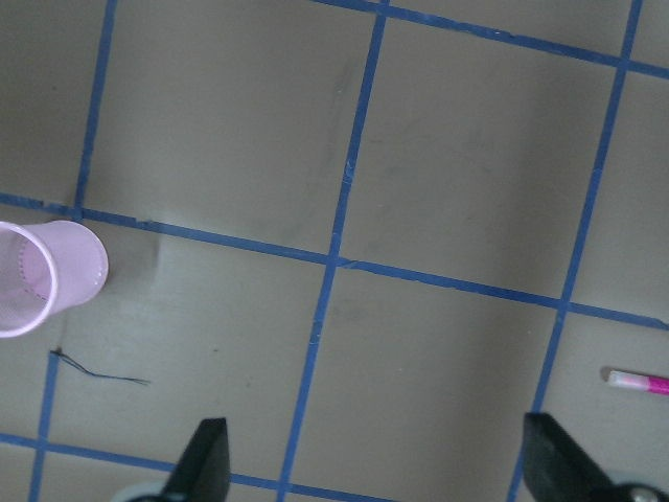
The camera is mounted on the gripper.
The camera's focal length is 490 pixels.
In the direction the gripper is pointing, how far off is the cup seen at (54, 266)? 21.2 cm
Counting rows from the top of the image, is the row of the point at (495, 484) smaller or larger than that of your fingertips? larger
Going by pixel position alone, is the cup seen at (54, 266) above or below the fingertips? above
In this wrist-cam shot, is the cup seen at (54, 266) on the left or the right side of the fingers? left
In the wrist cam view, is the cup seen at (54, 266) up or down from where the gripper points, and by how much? up: 2.3 cm
